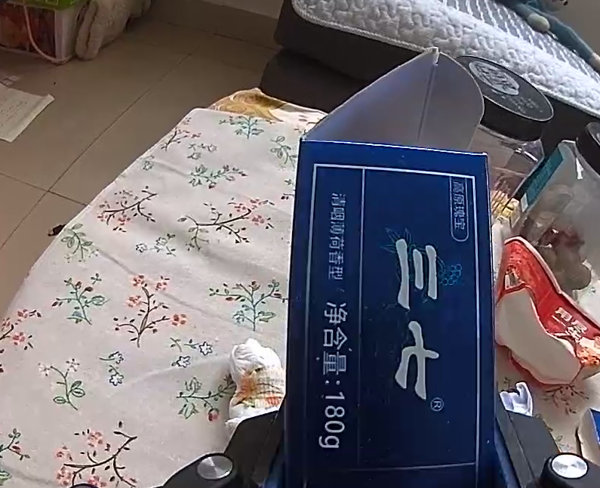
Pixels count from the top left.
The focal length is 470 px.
the surface at [383, 54] observed depth: 60.7 cm
flowered table in frame: yes
lens-to-surface at [586, 382] distance: 34.8 cm
